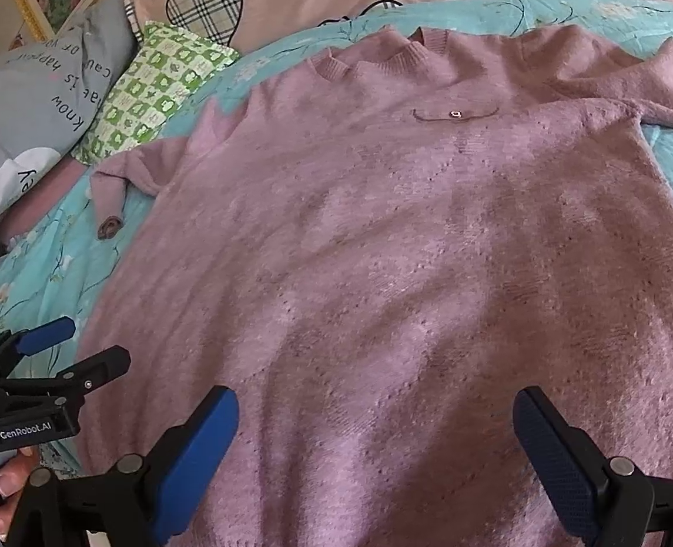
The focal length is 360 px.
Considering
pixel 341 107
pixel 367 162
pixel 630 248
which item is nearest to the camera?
pixel 630 248

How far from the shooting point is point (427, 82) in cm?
32.3

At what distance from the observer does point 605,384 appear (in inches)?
3.90

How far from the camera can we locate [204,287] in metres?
0.236

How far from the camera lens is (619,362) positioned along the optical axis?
3.94 inches

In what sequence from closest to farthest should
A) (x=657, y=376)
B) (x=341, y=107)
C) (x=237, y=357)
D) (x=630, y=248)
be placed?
(x=657, y=376) < (x=630, y=248) < (x=237, y=357) < (x=341, y=107)

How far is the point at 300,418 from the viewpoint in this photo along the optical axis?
0.497 feet

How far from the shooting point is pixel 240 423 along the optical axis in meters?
0.161

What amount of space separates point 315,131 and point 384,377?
0.261 meters

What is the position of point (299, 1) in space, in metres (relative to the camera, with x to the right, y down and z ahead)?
(-0.078, -0.466, 0.488)

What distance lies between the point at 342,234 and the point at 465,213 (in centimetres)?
7.5

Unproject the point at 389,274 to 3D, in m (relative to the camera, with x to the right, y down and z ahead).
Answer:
(0.028, 0.000, 0.188)

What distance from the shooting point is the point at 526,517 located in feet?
0.297

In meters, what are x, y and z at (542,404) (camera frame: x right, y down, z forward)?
(0.058, 0.037, 0.086)

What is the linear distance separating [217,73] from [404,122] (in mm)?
490

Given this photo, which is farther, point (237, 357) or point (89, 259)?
point (89, 259)

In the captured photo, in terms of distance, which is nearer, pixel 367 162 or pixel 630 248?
pixel 630 248

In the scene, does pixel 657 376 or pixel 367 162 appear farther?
pixel 367 162

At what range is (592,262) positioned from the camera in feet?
0.447

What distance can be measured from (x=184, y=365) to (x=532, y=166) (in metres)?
0.252

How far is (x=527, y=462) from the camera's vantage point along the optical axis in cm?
10.3

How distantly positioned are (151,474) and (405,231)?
0.177m

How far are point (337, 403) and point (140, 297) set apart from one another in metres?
0.210
